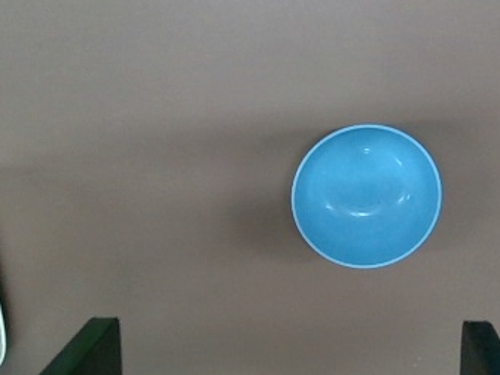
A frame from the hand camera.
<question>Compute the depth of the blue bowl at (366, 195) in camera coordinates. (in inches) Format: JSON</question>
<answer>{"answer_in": 21.9}</answer>
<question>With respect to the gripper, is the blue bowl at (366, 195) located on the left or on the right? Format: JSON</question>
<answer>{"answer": "right"}</answer>
